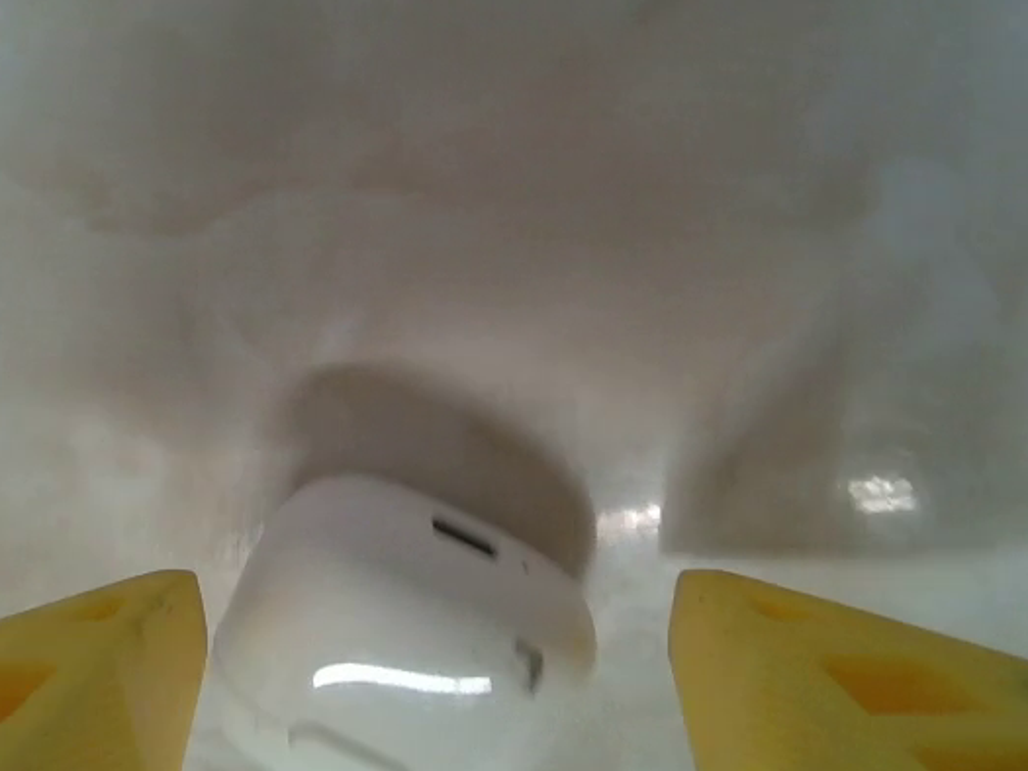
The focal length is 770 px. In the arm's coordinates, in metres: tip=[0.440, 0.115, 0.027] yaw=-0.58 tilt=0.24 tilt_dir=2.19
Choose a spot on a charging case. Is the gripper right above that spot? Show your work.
Charging case: pixel (394, 633)
Going straight down, the gripper lands at: (438, 608)
Error right in the image ≈ -0.004 m
Error up in the image ≈ 0.001 m
Image right, in the arm's axes = (cos(yaw), sin(yaw)) = (cos(-0.58), sin(-0.58)) = (0.836, -0.548)
Image up, in the arm's axes = (-sin(yaw), cos(yaw)) = (0.548, 0.836)
Move = error right × image right + error up × image up = -0.004 × (0.836, -0.548) + 0.001 × (0.548, 0.836) = (-0.003, 0.003) m
New position = tip + move = (0.440, 0.115) + (-0.003, 0.003) = (0.437, 0.118) m
Distance to move = √((-0.003)² + 0.003²) = 0.004 m
Lined up (within 0.02 m)? 0.004 < 0.02, so yes
